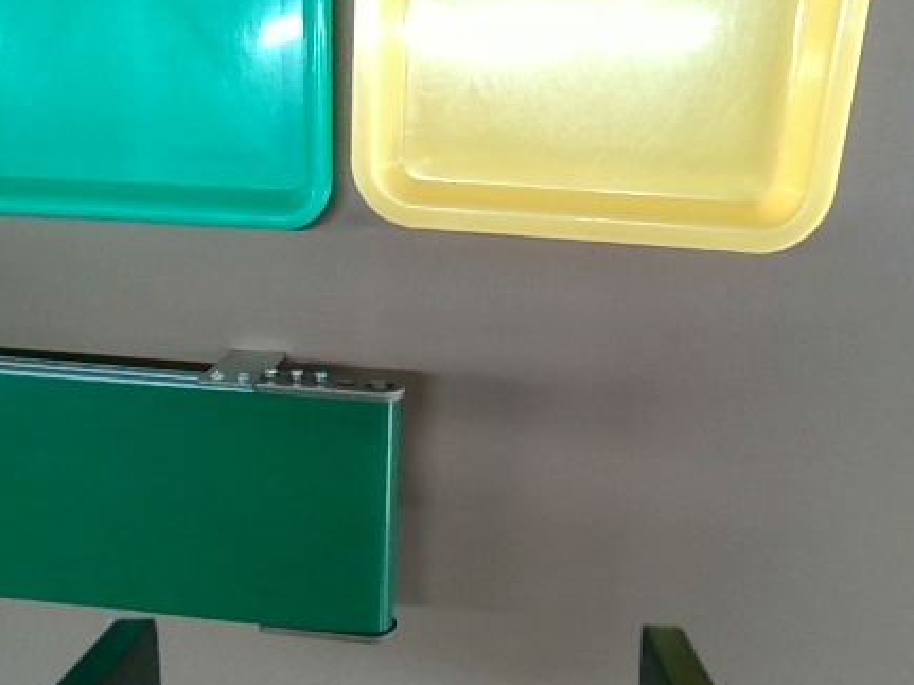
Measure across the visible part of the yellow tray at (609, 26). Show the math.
Actual size: about 26.4 cm
Opposite edges: (357, 34), (859, 44)
Apparent size = sqrt((859 - 357)^2 + (44 - 34)^2) = 502 px
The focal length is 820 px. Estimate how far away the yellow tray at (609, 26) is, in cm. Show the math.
Distance = focal length * actual size / apparent size = 820 * 26.4 / 502 = 43.1 cm
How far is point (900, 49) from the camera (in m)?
0.442
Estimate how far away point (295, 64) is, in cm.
47.3
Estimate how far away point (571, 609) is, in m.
0.553
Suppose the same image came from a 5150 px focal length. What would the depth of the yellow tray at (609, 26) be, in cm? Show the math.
Distance = focal length * actual size / apparent size = 5150 * 26.4 / 502 = 270.8 cm
